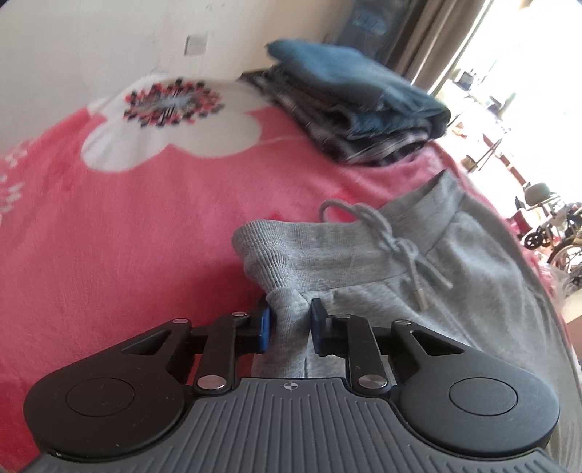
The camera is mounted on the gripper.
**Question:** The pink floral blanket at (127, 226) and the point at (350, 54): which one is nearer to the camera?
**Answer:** Should be the pink floral blanket at (127, 226).

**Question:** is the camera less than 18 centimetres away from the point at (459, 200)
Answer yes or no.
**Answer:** No.

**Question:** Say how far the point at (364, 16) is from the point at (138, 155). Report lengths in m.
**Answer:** Looks like 1.239 metres.

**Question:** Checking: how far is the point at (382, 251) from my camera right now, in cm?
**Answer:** Looks like 19.5 centimetres.

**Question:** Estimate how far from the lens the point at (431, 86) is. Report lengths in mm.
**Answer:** About 1081 millimetres from the camera.

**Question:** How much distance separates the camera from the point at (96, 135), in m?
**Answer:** That's 0.211 metres.

